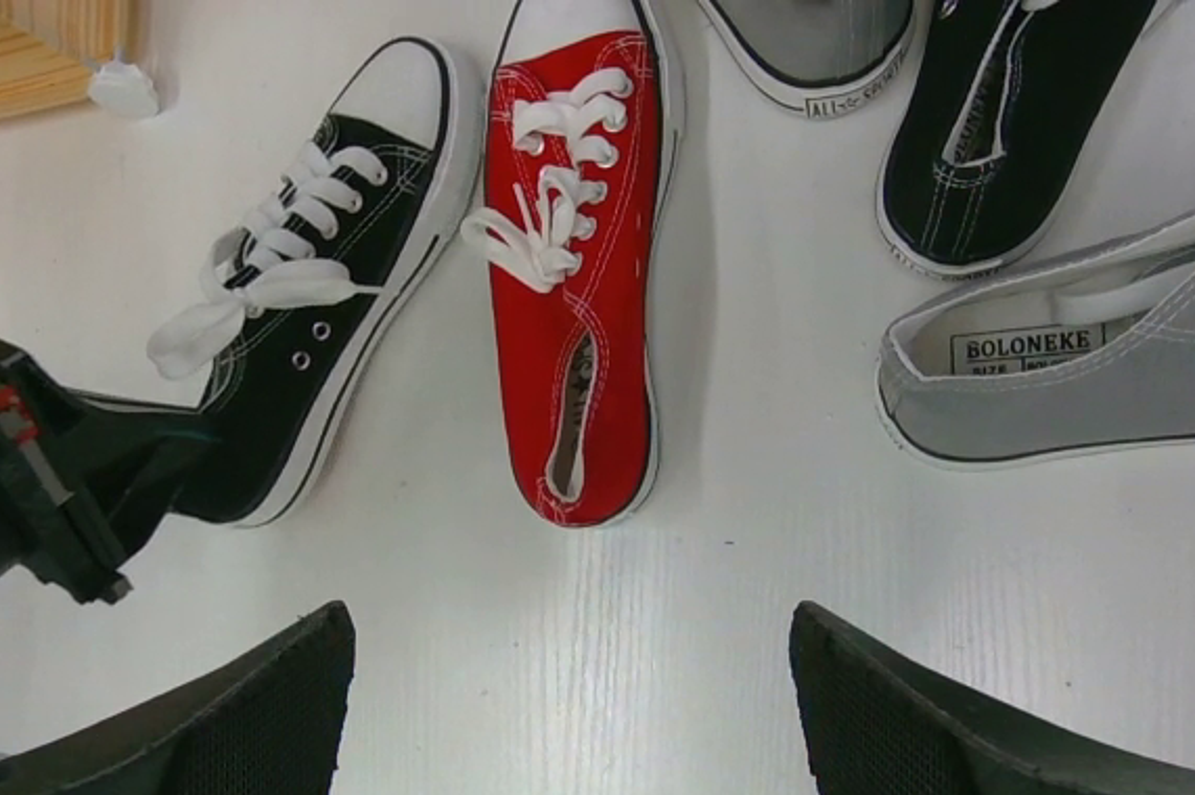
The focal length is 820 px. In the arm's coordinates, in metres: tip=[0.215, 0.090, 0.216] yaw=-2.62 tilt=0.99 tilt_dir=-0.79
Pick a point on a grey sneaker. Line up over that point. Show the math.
Grey sneaker: pixel (1085, 377)
Spot straight below the gripper: (756, 589)
Gap right in the picture ≈ 0.113 m
Gap up in the picture ≈ 0.068 m
Picture right, in the arm's axes = (cos(yaw), sin(yaw)) = (cos(-2.62), sin(-2.62)) = (-0.867, -0.498)
Picture up, in the arm's axes = (-sin(yaw), cos(yaw)) = (0.498, -0.867)
Move = gap right × picture right + gap up × picture up = 0.113 × (-0.867, -0.498) + 0.068 × (0.498, -0.867) = (-0.064, -0.115) m
New position = tip + move = (0.215, 0.090) + (-0.064, -0.115) = (0.151, -0.025) m
Length of the move = √((-0.064)² + (-0.115)²) = 0.132 m
Lined up to begin with (within 0.02 m)? 0.132 ≥ 0.02, so no
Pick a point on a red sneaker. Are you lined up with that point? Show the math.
Red sneaker: pixel (572, 273)
Spot straight below the gripper: (756, 589)
Gap right in the picture ≈ -0.059 m
Gap up in the picture ≈ 0.125 m
Picture right, in the arm's axes = (cos(yaw), sin(yaw)) = (cos(-2.62), sin(-2.62)) = (-0.867, -0.498)
Picture up, in the arm's axes = (-sin(yaw), cos(yaw)) = (0.498, -0.867)
Move = gap right × picture right + gap up × picture up = -0.059 × (-0.867, -0.498) + 0.125 × (0.498, -0.867) = (0.113, -0.079) m
New position = tip + move = (0.215, 0.090) + (0.113, -0.079) = (0.328, 0.011) m
Length of the move = √(0.113² + (-0.079)²) = 0.138 m
Lined up (within 0.02 m)? 0.138 ≥ 0.02, so no
